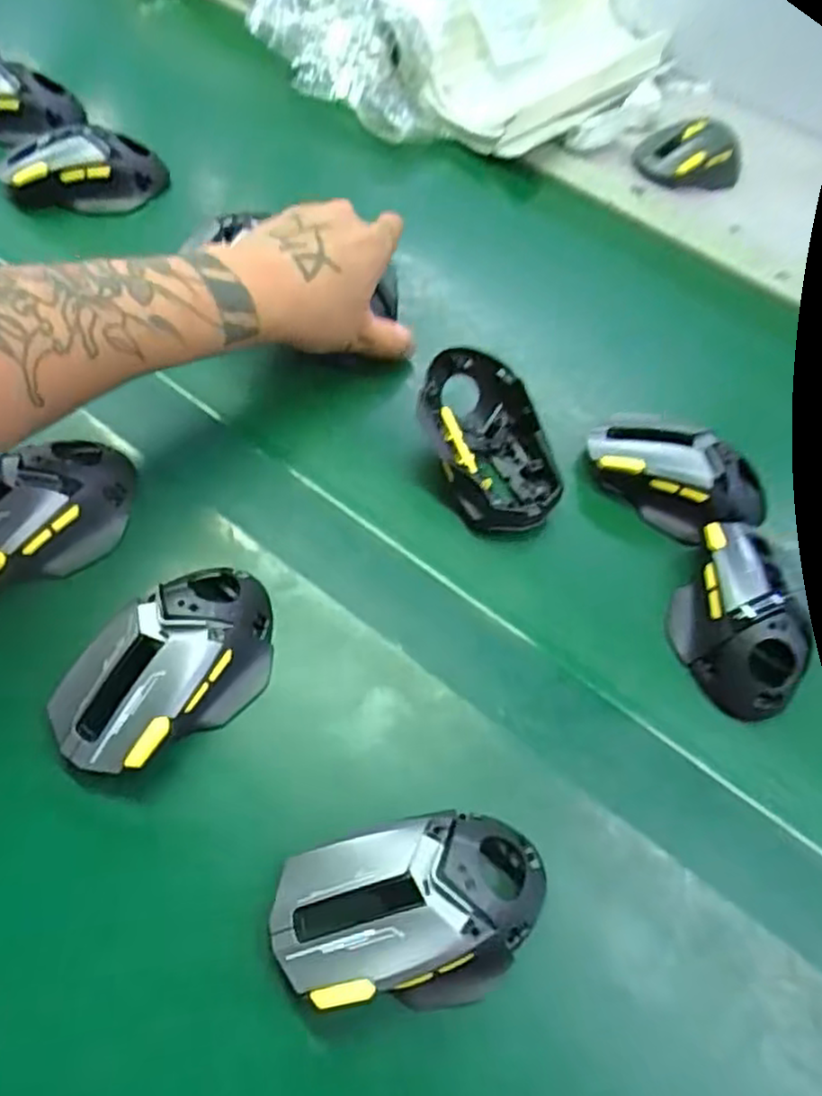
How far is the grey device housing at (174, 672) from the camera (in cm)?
35.5
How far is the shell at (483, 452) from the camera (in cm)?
45.0
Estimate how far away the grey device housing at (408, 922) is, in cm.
30.9
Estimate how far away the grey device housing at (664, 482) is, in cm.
45.4
